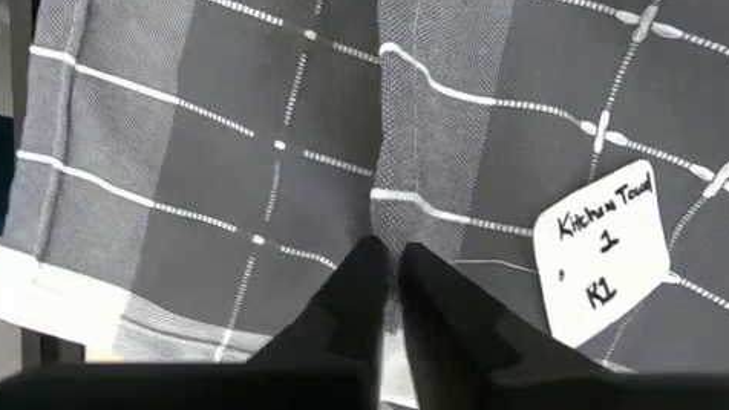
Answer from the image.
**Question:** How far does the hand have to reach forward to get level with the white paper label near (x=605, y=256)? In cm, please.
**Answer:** 3.3 cm.

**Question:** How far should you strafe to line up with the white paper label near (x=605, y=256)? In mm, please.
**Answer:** Right: 67 mm.

